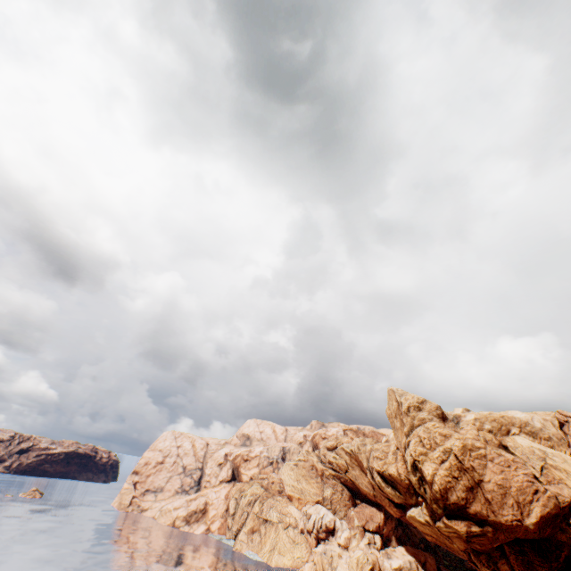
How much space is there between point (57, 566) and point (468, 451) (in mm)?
79764

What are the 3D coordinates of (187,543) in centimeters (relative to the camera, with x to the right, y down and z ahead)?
(-2712, 7170, 7925)

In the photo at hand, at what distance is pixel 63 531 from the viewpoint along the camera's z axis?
7150 cm

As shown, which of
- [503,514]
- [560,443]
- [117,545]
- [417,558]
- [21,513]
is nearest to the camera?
[503,514]

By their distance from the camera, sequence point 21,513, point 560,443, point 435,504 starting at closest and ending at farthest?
point 435,504 < point 560,443 < point 21,513

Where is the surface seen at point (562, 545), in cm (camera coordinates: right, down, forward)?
(4758, 4466, 4903)

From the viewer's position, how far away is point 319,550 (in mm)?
76062

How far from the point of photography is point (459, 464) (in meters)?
52.2

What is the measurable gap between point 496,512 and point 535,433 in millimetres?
23784

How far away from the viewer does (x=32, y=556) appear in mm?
56000

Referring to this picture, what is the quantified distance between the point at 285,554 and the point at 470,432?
2377 inches

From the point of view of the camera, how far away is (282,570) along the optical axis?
7281 cm

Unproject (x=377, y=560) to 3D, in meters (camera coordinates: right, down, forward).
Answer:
(22.72, 67.73, 70.25)

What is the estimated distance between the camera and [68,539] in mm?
67125

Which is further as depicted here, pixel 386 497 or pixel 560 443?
pixel 386 497

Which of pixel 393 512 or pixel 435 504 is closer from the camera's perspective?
pixel 435 504

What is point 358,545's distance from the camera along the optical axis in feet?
239

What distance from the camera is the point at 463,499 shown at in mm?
50031

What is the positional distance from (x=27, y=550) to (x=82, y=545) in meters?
11.0

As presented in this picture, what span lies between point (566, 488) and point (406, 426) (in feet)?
88.4

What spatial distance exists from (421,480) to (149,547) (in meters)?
68.4

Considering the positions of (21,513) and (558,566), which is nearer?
(558,566)

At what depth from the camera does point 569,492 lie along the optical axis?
4947 centimetres
